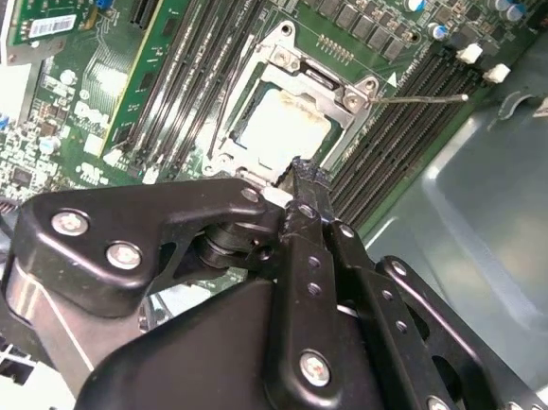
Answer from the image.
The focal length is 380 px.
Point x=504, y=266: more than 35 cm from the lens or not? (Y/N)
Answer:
N
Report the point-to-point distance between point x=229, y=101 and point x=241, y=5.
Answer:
5.0 cm
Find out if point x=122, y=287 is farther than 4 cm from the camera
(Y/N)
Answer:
Y
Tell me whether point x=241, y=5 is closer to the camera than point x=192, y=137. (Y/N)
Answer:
Y
